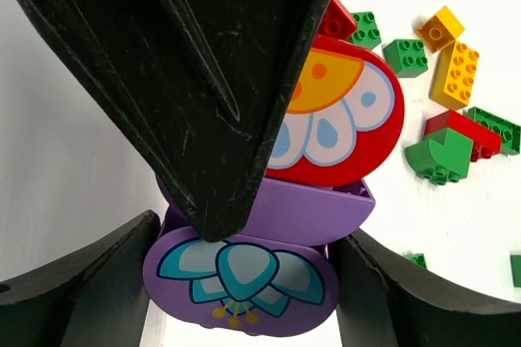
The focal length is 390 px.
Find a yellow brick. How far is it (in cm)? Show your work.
Pixel: (456, 68)
Edges: (437, 70), (473, 80)
Size in the image = √((473 − 437)² + (80 − 70)²) = 37 px
True size ≈ 3.6 cm
Distance from the camera = focal length × true size ÷ size in the image = 390 × 3.6 ÷ 37 = 37.9 cm
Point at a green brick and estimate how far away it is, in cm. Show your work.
Pixel: (405, 57)
Edges: (405, 39), (405, 77)
Size in the image = 77 − 39 = 38 px
True size ≈ 3.6 cm
Distance from the camera = focal length × true size ÷ size in the image = 390 × 3.6 ÷ 38 = 36.9 cm
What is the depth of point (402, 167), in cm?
36.8
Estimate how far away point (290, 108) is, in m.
0.099
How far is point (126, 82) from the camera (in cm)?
8.2
